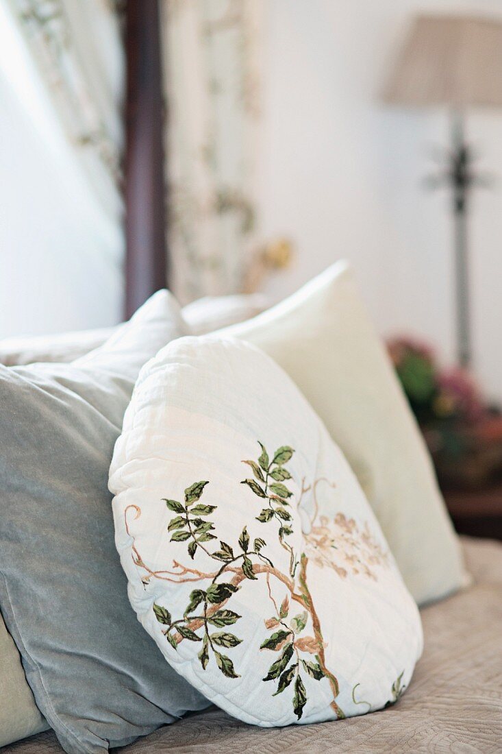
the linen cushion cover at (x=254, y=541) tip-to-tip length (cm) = 39.0
